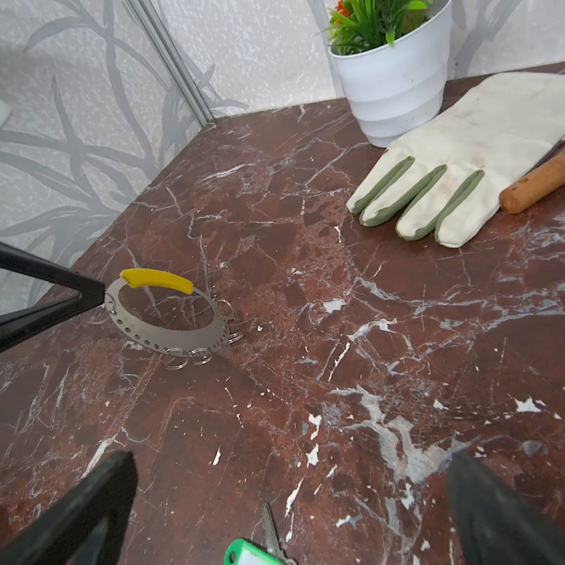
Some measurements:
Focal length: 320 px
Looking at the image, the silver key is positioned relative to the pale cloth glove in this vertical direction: down.
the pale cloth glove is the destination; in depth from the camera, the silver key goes farther
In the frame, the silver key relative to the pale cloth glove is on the left.
